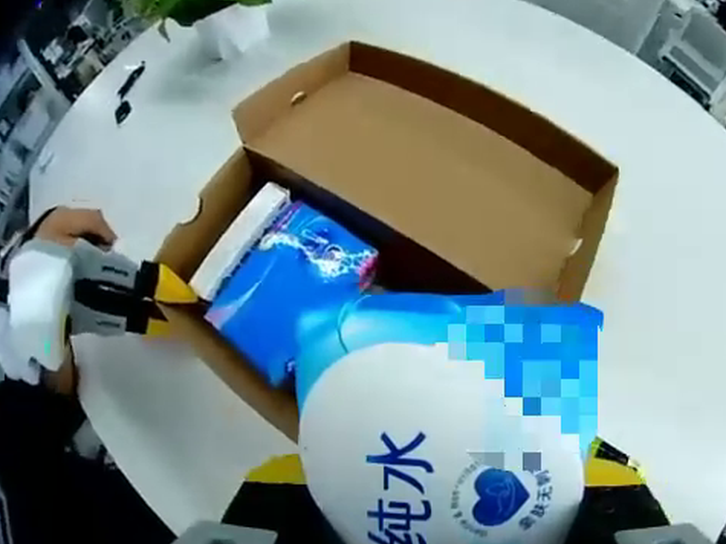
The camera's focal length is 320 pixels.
estimated depth of point (347, 376) - 7.6 cm
estimated depth of point (324, 66) - 28.9 cm
estimated depth of point (679, 173) - 31.0 cm
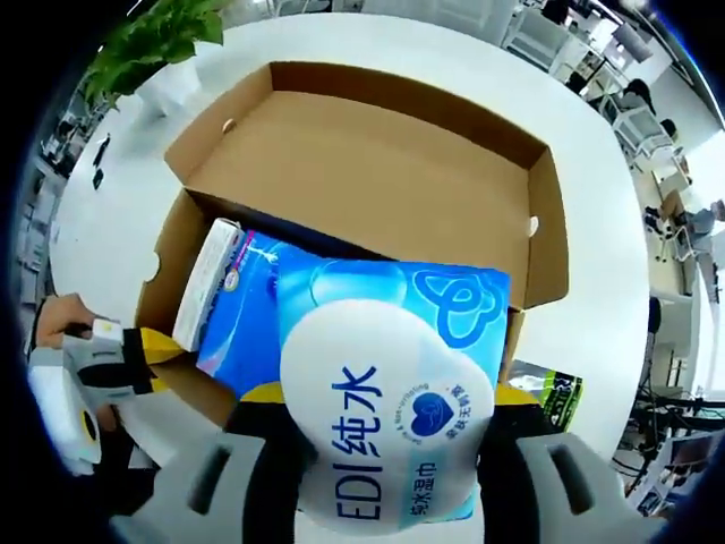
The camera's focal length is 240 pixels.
estimated depth of point (333, 300) - 7.4 cm
estimated depth of point (349, 184) - 16.0 cm
estimated depth of point (551, 356) - 23.3 cm
